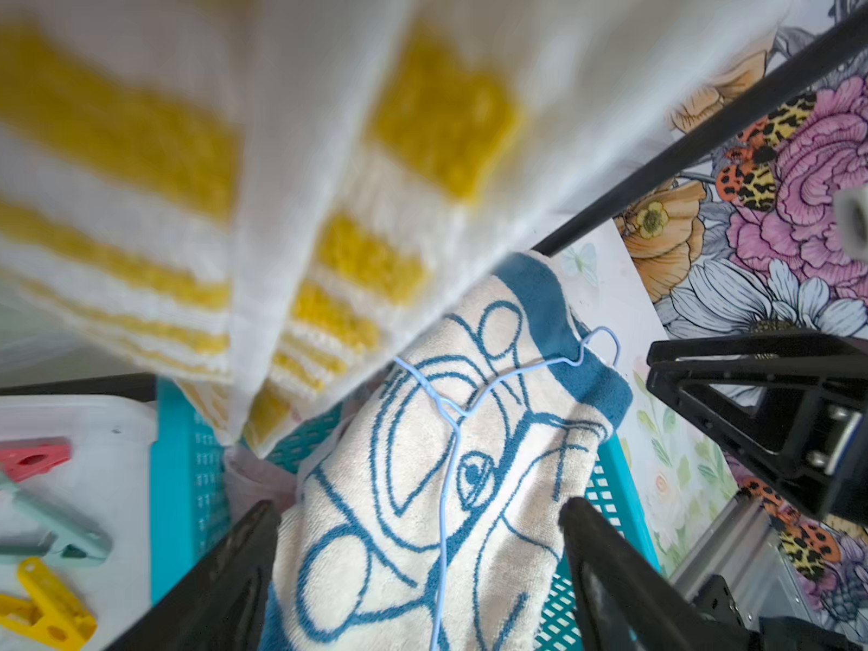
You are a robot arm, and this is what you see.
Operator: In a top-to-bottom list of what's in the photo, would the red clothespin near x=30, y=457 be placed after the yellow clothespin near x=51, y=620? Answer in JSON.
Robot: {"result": "no"}
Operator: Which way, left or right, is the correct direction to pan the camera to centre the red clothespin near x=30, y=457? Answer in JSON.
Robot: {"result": "left"}
